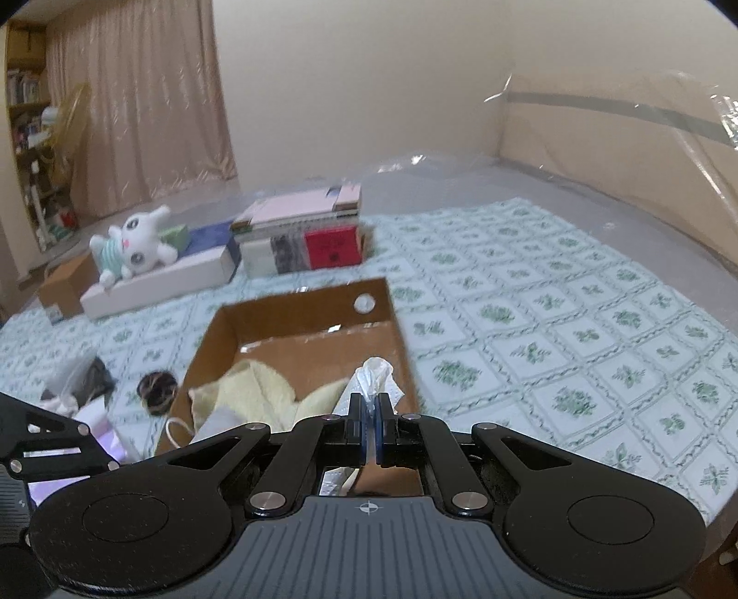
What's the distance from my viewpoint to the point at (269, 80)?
109.2cm
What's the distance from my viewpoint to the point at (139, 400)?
37.1cm
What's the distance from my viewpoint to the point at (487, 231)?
68.3cm
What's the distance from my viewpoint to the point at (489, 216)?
75.8cm
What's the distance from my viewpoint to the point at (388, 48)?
110.2cm
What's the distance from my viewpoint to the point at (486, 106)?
130.2cm
